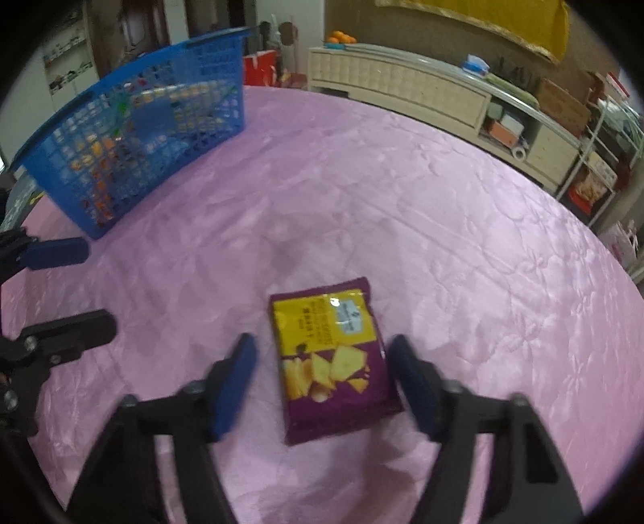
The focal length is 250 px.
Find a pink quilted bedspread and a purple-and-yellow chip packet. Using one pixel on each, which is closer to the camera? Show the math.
Pink quilted bedspread: pixel (443, 242), depth ≈ 15.6 cm
Purple-and-yellow chip packet: pixel (334, 363), depth ≈ 11.0 cm
Compare the depths: 11.0 < 15.6
Answer: purple-and-yellow chip packet
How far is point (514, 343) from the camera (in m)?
0.116
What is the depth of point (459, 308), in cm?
13.0
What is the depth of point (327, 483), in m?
0.083
